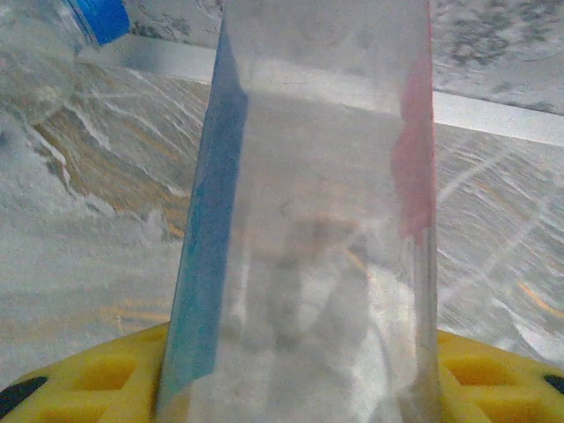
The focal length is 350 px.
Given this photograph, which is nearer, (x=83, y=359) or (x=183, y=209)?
(x=83, y=359)

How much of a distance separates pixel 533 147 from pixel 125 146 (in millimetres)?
208

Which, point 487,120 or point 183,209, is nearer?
point 183,209

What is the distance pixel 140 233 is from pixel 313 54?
0.383 feet

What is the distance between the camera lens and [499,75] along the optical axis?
0.178 m

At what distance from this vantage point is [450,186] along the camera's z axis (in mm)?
173

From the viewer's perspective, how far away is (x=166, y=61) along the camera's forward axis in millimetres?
174

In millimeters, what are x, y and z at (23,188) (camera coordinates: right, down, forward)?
(-117, -11, 152)

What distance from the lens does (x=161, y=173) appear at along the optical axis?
0.160 meters

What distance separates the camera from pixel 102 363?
7.0 cm

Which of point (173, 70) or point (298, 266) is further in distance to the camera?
point (173, 70)

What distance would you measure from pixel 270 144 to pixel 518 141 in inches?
6.86

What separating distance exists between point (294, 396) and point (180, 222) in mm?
117

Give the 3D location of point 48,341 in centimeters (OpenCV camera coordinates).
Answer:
(-9.9, 5.4, 14.3)

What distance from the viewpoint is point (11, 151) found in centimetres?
15.4

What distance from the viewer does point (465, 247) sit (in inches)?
6.63

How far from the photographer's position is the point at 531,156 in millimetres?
181
